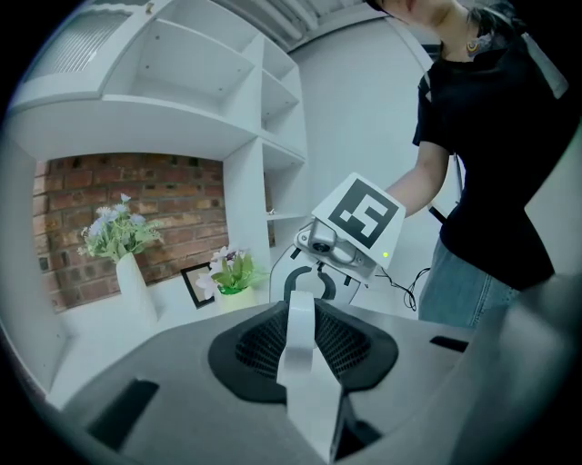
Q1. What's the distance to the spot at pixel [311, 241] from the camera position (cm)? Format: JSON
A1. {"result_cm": 13.5}

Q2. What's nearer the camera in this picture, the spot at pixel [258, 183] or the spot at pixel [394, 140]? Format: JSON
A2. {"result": "spot at pixel [258, 183]"}

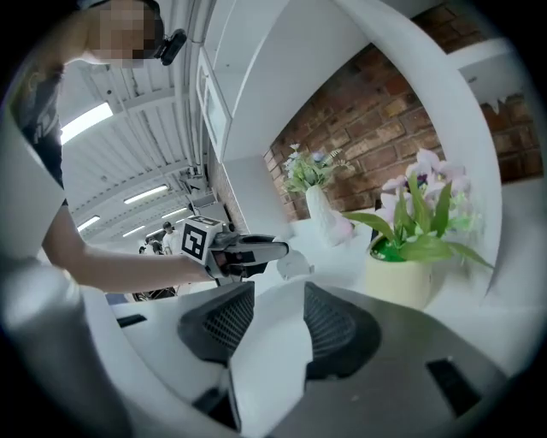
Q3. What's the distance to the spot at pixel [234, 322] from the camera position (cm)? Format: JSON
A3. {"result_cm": 7.7}

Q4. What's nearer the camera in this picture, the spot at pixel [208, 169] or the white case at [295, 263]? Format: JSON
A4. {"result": "white case at [295, 263]"}

